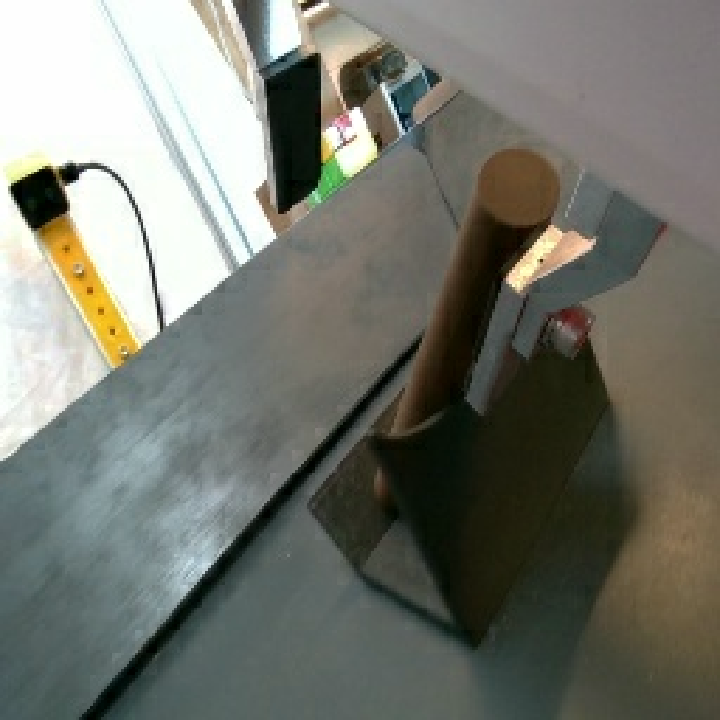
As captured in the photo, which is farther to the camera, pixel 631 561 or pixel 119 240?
pixel 119 240

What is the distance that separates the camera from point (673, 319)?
0.757ft

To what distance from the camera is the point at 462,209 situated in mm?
520

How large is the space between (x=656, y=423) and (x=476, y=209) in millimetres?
124

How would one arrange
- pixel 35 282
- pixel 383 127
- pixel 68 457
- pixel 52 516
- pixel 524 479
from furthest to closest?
pixel 383 127 > pixel 35 282 > pixel 68 457 > pixel 52 516 > pixel 524 479

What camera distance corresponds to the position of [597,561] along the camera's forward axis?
0.519 feet

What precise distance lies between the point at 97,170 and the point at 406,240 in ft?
1.208

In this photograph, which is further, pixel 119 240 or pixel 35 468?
pixel 119 240

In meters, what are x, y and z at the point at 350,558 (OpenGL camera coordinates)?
(-0.001, -0.076, -0.229)

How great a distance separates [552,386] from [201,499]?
27.9 cm

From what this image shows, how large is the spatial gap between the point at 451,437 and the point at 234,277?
380 mm

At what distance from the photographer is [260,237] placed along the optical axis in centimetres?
58.0

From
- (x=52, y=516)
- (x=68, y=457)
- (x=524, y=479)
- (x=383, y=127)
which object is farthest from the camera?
(x=383, y=127)

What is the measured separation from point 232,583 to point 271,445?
0.307ft

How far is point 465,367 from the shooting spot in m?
0.158

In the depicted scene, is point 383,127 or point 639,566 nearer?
point 639,566

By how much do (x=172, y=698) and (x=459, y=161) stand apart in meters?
0.499

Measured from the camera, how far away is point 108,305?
481 millimetres

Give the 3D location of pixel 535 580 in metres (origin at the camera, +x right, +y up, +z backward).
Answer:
(0.071, -0.063, -0.168)

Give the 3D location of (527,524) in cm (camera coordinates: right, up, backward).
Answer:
(7.2, -5.0, -18.1)

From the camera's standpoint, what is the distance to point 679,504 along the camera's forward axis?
15.4 cm

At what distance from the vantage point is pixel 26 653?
304 mm

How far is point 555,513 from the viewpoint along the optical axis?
186 millimetres
